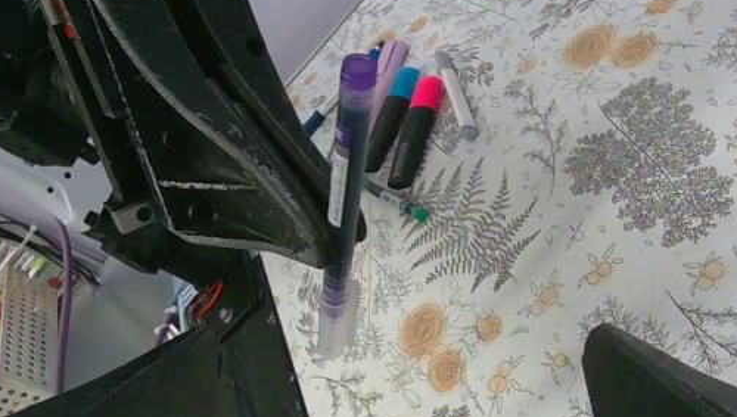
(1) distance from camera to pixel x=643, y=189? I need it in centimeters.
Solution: I'd estimate 36.7 cm.
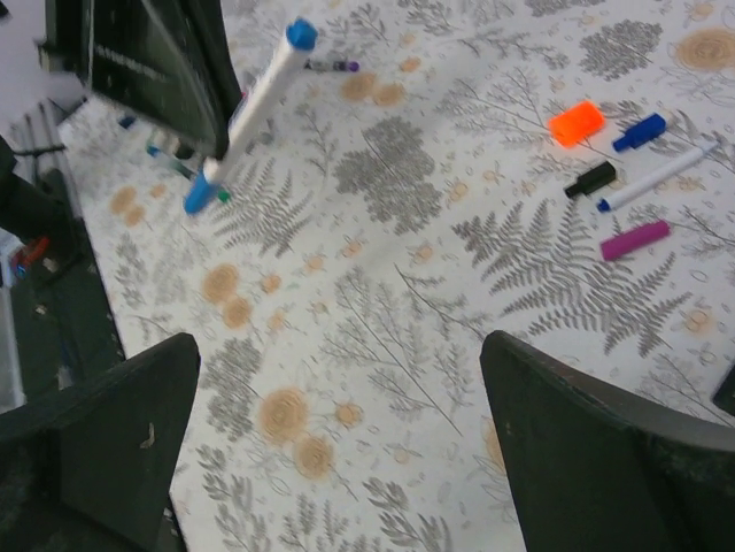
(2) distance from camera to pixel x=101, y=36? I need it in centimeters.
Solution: I'd estimate 22.6 cm.
